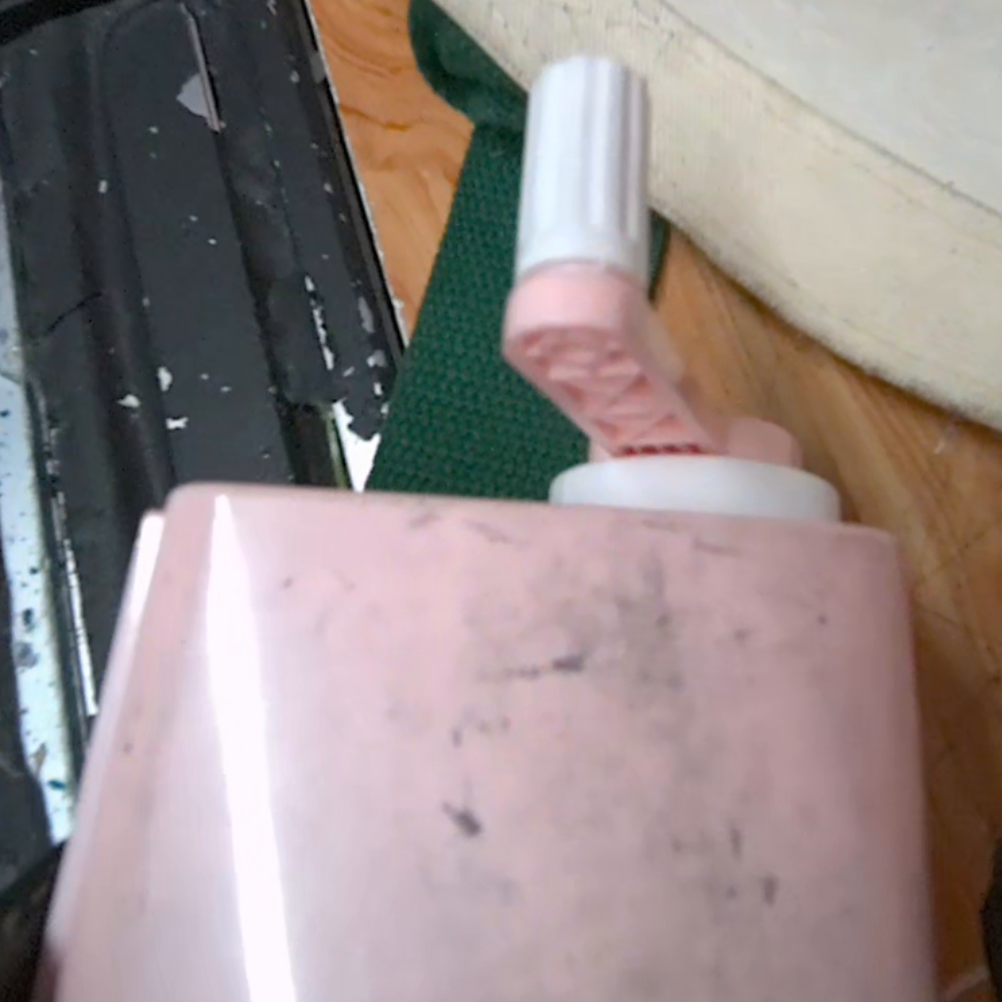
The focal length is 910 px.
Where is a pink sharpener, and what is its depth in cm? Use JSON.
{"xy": [491, 916], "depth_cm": 7.0}
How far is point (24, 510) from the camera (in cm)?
15.3
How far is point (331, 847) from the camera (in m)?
0.07
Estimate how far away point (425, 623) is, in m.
0.08
